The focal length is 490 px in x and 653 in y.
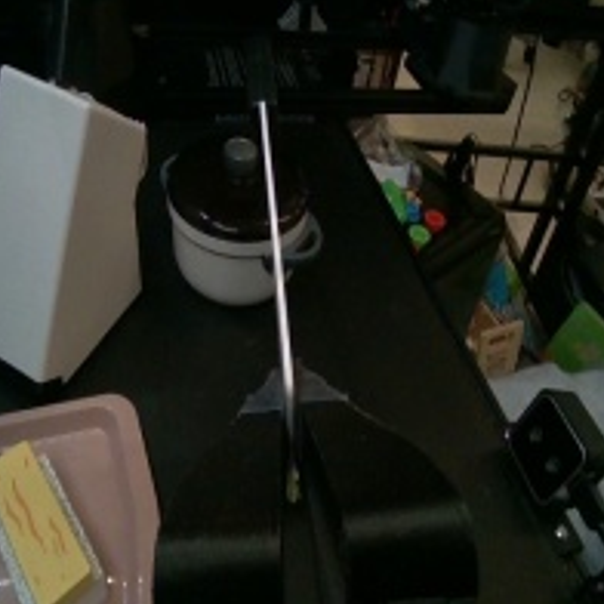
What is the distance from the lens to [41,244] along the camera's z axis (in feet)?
1.034

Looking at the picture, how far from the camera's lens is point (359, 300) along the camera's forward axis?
447 mm

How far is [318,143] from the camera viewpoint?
1.982ft

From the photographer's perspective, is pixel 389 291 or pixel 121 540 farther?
pixel 389 291

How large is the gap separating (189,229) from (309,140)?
10.34 inches

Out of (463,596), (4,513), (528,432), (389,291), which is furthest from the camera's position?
(389,291)

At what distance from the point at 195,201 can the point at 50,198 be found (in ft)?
0.365

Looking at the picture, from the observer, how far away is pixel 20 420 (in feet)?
1.015

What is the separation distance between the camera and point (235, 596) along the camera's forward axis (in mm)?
69

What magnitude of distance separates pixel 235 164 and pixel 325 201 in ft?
0.504

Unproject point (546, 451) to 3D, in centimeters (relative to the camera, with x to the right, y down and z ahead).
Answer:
(16.6, 7.6, 33.2)

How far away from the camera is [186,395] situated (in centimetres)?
35.8

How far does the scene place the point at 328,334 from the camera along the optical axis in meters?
0.416

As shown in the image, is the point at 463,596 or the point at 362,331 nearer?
the point at 463,596

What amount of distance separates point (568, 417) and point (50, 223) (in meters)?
0.355

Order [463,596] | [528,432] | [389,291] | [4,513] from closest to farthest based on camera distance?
[463,596], [4,513], [528,432], [389,291]

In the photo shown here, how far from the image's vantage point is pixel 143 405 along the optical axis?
1.139 ft

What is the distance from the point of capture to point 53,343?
0.323 m

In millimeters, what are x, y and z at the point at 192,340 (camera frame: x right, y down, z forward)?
(-89, 24, 390)

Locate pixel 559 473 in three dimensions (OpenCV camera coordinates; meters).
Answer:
(0.169, 0.084, 0.321)

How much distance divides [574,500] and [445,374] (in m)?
0.120

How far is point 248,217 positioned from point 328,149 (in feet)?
0.806

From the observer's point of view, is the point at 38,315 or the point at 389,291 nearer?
the point at 38,315
